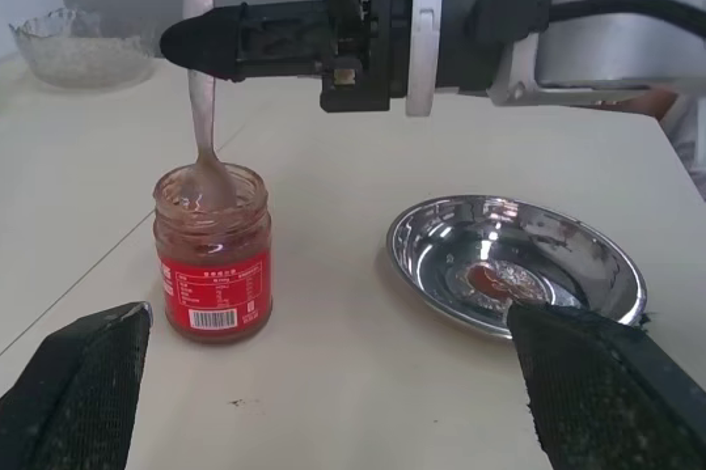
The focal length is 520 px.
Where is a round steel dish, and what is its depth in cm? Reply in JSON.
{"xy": [474, 254], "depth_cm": 33.0}
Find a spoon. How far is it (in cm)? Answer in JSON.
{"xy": [210, 186], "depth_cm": 24.4}
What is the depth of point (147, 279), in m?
0.319
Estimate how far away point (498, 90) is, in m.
0.199
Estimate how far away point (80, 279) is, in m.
0.319
